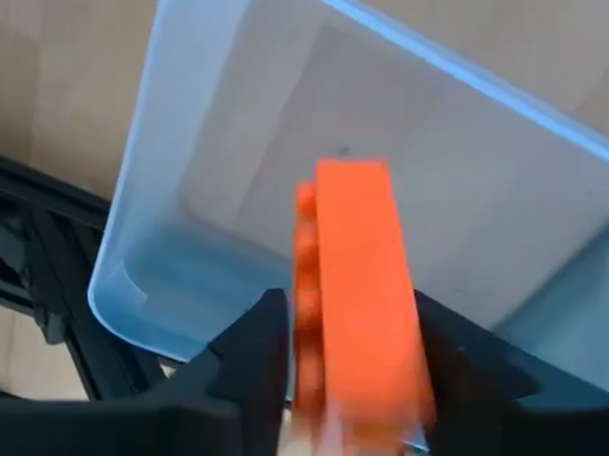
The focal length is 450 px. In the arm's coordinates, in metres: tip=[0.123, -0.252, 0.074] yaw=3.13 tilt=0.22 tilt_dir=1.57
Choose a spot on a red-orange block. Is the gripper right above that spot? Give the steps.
Red-orange block: at (360, 278)
Going straight down, the gripper lands at: (337, 311)
Gap right in the picture ≈ 0.003 m
Gap up in the picture ≈ 0.021 m
Picture right, in the arm's axes = (cos(yaw), sin(yaw)) = (cos(3.13), sin(3.13)) = (-1.000, 0.012)
Picture up, in the arm's axes = (-sin(yaw), cos(yaw)) = (-0.012, -1.000)
Move = gap right · picture right + gap up · picture up = 0.003 · (-1.000, 0.012) + 0.021 · (-0.012, -1.000) = (-0.003, -0.021) m
New position = tip + move = (0.123, -0.252) + (-0.003, -0.021) = (0.120, -0.273) m
Length of the move = √((-0.003)² + (-0.021)²) = 0.021 m
Lined up (within 0.02 m)? 0.021 ≥ 0.02, so no
